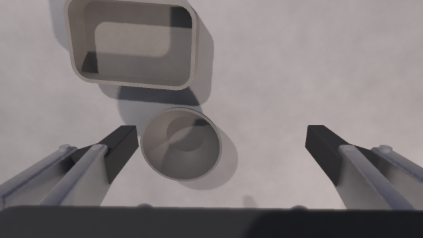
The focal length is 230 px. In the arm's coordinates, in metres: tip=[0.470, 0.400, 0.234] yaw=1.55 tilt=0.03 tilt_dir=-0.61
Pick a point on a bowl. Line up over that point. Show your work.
Bowl: pixel (181, 144)
Where the gripper would land: (222, 81)
Error right in the image ≈ -0.055 m
Error up in the image ≈ -0.085 m
Image right, in the arm's axes = (cos(yaw), sin(yaw)) = (cos(1.55), sin(1.55)) = (0.021, 1.000)
Image up, in the arm's axes = (-sin(yaw), cos(yaw)) = (-1.000, 0.021)
Move = error right × image right + error up × image up = -0.055 × (0.021, 1.000) + (-0.085) × (-1.000, 0.021) = (0.084, -0.057) m
New position = tip + move = (0.470, 0.400) + (0.084, -0.057) = (0.554, 0.343) m
Length of the move = √(0.084² + (-0.057)²) = 0.102 m
Lined up already (within 0.02 m)? 0.102 ≥ 0.02, so no
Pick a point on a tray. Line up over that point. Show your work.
Tray: pixel (133, 42)
Where the gripper would land: (222, 81)
Error right in the image ≈ -0.104 m
Error up in the image ≈ 0.047 m
Image right, in the arm's axes = (cos(yaw), sin(yaw)) = (cos(1.55), sin(1.55)) = (0.021, 1.000)
Image up, in the arm's axes = (-sin(yaw), cos(yaw)) = (-1.000, 0.021)
Move = error right × image right + error up × image up = -0.104 × (0.021, 1.000) + 0.047 × (-1.000, 0.021) = (-0.049, -0.103) m
New position = tip + move = (0.470, 0.400) + (-0.049, -0.103) = (0.421, 0.297) m
Length of the move = √((-0.049)² + (-0.103)²) = 0.114 m
Lined up already (within 0.02 m)? 0.114 ≥ 0.02, so no
